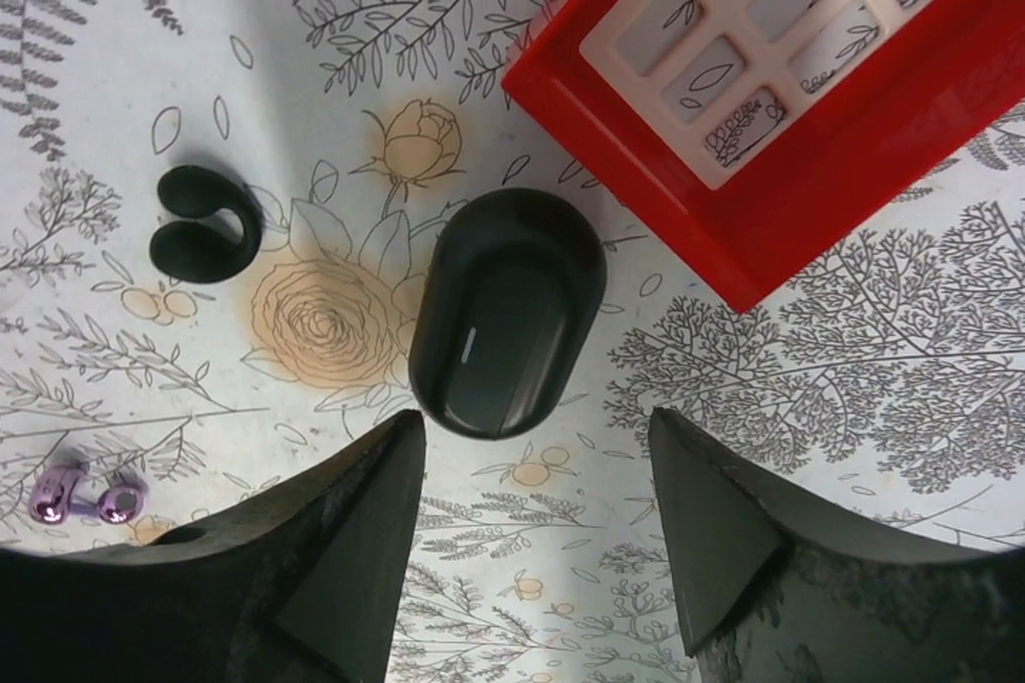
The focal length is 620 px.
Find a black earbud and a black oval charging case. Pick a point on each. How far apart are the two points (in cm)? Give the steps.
Black earbud: pixel (195, 255), depth ≈ 14.1 cm
Black oval charging case: pixel (514, 288), depth ≈ 13.1 cm
Gap across the image ≈ 7.4 cm
Depth gap = 14.1 - 13.1 = 1.0 cm
Distance = √(gap across the image² + depth gap²) = √(7.4² + 1.0²) = 7.5 cm
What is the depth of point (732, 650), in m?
0.087
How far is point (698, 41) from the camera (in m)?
0.122
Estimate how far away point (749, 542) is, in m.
0.080
